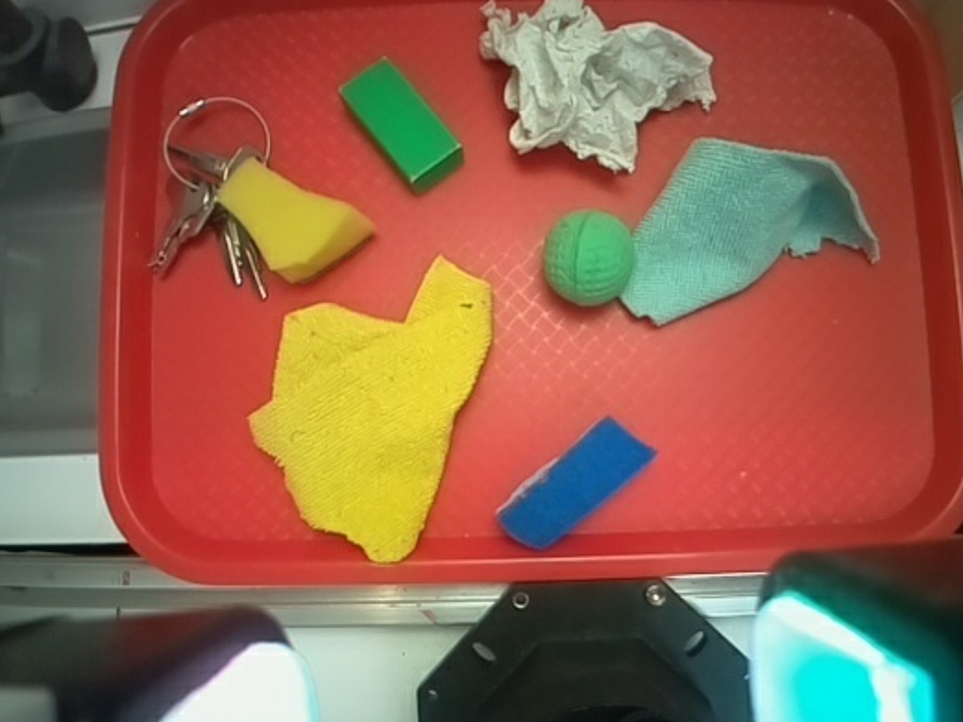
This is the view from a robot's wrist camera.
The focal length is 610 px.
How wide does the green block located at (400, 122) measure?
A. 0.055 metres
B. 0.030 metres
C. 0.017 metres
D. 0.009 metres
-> B.
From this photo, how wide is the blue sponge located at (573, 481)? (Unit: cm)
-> 2.8 centimetres.
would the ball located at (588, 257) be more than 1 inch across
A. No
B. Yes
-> B.
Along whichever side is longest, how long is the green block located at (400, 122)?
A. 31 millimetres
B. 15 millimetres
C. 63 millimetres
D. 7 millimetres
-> C.
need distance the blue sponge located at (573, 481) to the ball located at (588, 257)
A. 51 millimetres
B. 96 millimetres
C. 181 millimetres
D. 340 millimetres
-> B.
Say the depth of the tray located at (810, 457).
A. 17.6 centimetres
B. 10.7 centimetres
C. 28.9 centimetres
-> C.
